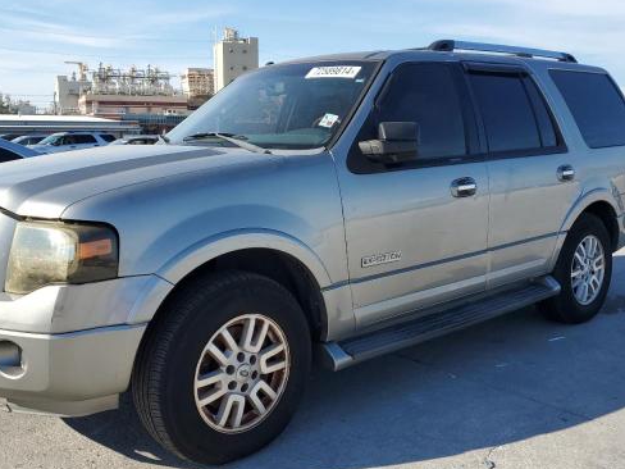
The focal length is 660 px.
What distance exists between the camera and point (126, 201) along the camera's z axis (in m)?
2.65

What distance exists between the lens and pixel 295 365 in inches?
126

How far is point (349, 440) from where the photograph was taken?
130 inches

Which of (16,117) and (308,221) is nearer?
(308,221)

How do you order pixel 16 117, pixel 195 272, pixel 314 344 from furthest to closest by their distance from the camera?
pixel 16 117
pixel 314 344
pixel 195 272

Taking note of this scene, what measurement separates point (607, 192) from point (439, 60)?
6.58ft

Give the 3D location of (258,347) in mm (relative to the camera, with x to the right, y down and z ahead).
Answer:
(-254, 527, 3051)

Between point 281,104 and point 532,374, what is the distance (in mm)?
2303

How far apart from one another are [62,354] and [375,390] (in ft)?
6.66

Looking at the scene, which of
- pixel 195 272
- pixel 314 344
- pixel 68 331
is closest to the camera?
pixel 68 331

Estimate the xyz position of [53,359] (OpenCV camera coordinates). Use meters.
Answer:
(-1.00, 0.48, 2.50)

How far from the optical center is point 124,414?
354 cm

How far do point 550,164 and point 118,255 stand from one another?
3.27 metres

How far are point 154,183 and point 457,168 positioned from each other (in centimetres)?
194

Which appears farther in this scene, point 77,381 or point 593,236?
point 593,236

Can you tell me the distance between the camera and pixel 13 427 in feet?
11.0

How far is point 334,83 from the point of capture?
12.6 ft

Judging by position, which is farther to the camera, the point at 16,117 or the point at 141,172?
the point at 16,117

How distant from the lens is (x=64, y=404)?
262 centimetres

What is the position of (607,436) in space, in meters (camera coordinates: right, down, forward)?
(1.49, 1.02, 3.40)

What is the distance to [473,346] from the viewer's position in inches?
188

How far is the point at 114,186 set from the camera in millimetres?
2744

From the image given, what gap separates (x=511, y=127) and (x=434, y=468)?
2.42 m
